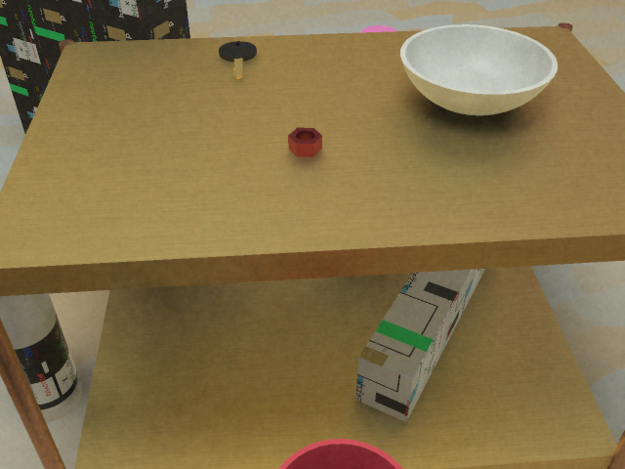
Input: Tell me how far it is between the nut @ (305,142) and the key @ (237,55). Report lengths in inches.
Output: 4.9 inches
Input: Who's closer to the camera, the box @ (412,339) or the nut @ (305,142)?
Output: The nut
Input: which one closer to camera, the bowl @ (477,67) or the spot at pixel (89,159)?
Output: The spot at pixel (89,159)
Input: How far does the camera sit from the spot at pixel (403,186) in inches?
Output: 13.6 inches
